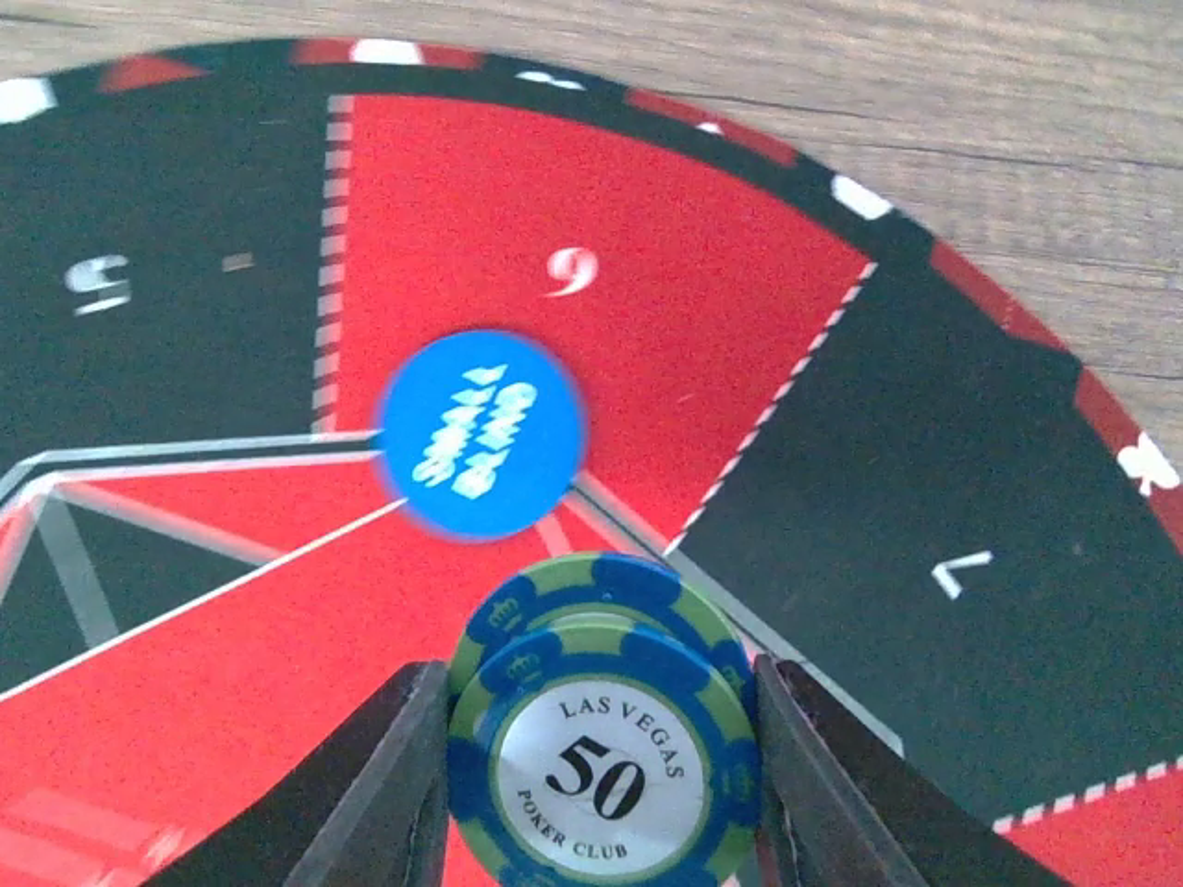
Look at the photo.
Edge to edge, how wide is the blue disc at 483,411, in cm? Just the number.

4.8

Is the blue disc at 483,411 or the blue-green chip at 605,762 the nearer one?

blue-green chip

